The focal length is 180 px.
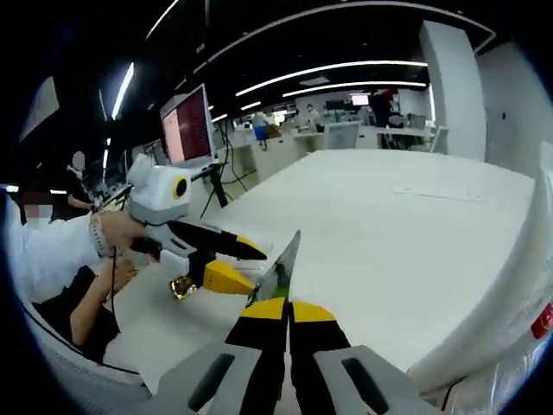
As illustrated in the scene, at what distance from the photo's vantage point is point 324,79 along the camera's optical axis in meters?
3.891

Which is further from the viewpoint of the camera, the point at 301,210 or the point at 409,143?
the point at 409,143

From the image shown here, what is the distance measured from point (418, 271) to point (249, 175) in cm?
362.0

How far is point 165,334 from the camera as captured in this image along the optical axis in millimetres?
170

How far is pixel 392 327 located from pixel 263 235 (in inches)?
10.79

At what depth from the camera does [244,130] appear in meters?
2.942

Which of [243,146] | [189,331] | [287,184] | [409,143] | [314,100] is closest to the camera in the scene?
[189,331]

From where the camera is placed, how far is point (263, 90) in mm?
4233

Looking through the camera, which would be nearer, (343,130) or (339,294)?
(339,294)

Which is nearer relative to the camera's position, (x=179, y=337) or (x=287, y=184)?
(x=179, y=337)

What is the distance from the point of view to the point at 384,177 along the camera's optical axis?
50.4cm

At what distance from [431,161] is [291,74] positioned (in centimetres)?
466.6

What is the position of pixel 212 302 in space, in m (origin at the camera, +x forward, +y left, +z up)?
(0.221, 0.106, -0.121)

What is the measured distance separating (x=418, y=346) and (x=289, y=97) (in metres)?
5.622

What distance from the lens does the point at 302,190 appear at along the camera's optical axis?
0.518 m

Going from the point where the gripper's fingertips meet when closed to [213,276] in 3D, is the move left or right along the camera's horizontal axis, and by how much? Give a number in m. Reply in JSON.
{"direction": "left", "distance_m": 0.082}

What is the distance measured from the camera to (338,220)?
34.4cm

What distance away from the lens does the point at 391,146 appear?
270.4 centimetres

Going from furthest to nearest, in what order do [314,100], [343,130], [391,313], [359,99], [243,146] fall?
[314,100]
[359,99]
[243,146]
[343,130]
[391,313]

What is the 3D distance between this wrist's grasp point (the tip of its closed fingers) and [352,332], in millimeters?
86

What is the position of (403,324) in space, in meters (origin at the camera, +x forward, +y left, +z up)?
(0.139, -0.121, -0.114)

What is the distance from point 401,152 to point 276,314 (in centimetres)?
98.5

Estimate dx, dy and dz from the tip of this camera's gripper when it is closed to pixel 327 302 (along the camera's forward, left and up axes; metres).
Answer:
(0.068, -0.036, -0.046)

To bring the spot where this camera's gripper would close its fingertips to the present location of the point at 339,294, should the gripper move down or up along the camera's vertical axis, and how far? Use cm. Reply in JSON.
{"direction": "down", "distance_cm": 3.9}

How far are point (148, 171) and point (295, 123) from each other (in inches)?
188.14

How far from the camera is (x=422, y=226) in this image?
0.881 feet

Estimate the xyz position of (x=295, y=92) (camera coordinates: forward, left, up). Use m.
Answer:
(4.370, -0.216, 3.532)
